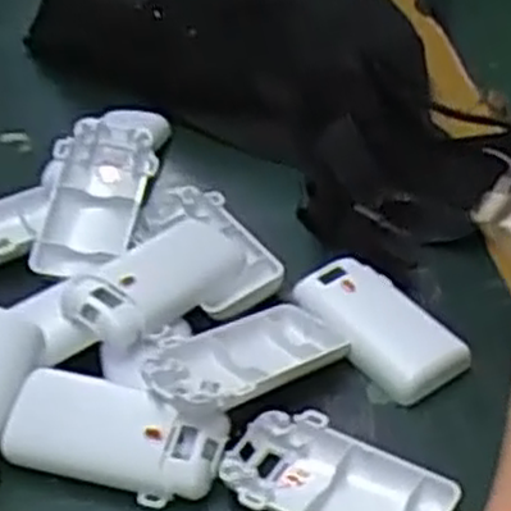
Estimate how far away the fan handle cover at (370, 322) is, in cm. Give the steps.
Edges: (319, 269), (444, 385)
Physical size ≈ 8.2 cm
Size in pixels = √((444 − 319)² + (385 − 269)²) = 171 px
Focal length ≈ 940 px
Depth = focal length × physical size ÷ size in pixels = 940 × 8.2 ÷ 171 = 45.1 cm
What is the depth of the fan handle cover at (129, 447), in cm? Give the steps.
Edges: (11, 410), (217, 472)
Physical size ≈ 9.1 cm
Size in pixels = √((217 − 11)² + (472 − 410)²) = 215 px
Depth = focal length × physical size ÷ size in pixels = 940 × 9.1 ÷ 215 = 39.8 cm
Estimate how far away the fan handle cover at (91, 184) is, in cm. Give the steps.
Edges: (124, 111), (60, 278)
Physical size ≈ 9.4 cm
Size in pixels = √((124 − 60)² + (278 − 111)²) = 179 px
Depth = focal length × physical size ÷ size in pixels = 940 × 9.4 ÷ 179 = 49.4 cm
